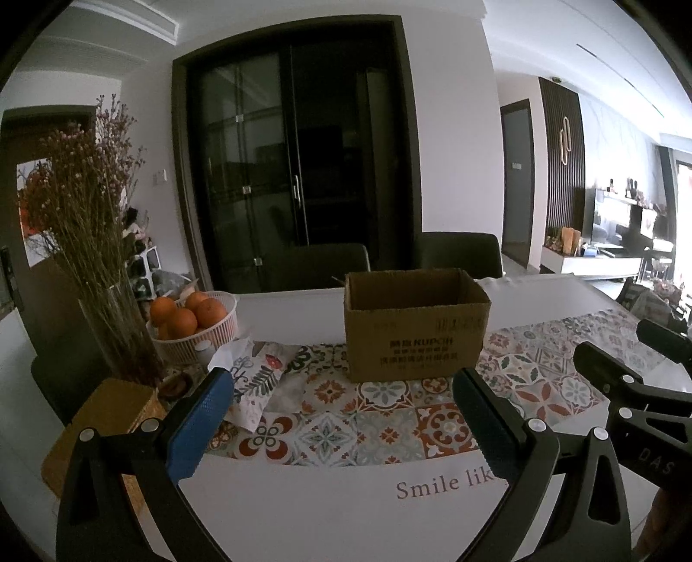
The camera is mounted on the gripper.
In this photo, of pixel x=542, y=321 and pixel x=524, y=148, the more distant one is pixel x=524, y=148.
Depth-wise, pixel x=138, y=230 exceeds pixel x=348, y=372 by 98.9 centimetres.
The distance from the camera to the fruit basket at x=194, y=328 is 50.6 centimetres.
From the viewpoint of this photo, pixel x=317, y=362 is 51.2 centimetres away.
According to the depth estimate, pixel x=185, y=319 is 49.1 centimetres from the camera.
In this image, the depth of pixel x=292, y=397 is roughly 43.0 centimetres.
